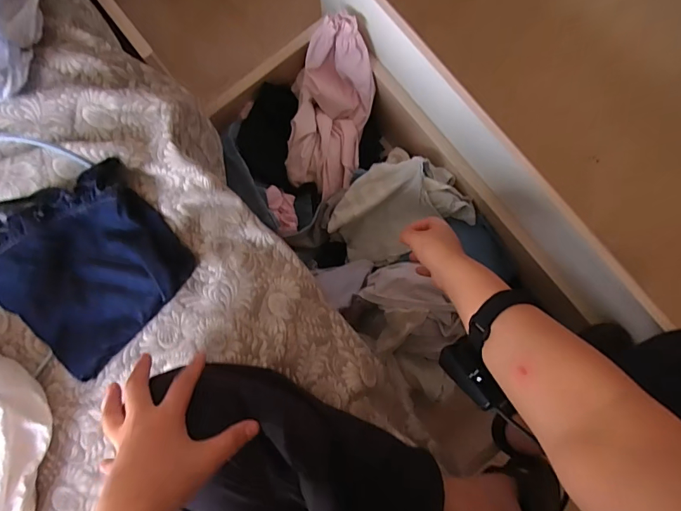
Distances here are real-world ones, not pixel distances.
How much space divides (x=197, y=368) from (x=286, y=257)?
0.18 m

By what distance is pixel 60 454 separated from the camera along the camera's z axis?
0.49m

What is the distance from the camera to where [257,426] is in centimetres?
38.4

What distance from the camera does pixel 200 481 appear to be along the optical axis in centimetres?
32.5

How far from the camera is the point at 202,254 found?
1.680 feet

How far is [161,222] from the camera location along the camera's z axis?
1.667ft

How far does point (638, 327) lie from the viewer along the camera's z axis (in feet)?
1.97

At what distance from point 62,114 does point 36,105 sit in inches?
1.14

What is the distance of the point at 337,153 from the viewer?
77.9cm

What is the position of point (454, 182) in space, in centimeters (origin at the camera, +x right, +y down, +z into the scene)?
(19.9, -12.6, 76.2)

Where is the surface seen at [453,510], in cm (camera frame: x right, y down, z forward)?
(12.0, 27.2, 46.2)

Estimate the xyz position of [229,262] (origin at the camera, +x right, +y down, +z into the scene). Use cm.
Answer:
(-13.5, 0.8, 52.1)

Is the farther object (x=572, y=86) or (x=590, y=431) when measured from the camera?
(x=572, y=86)

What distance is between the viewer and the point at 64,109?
0.52 metres

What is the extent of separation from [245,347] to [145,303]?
123 mm

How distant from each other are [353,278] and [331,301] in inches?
2.47

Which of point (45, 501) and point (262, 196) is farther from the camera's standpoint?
point (262, 196)

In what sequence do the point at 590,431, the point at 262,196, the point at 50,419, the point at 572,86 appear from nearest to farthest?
the point at 590,431 → the point at 50,419 → the point at 262,196 → the point at 572,86

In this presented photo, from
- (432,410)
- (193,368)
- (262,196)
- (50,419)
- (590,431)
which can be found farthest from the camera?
(432,410)

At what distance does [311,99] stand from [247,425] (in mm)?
572

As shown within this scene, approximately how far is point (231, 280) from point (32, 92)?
326mm

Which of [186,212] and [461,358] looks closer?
[461,358]

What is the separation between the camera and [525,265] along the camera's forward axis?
74.4cm
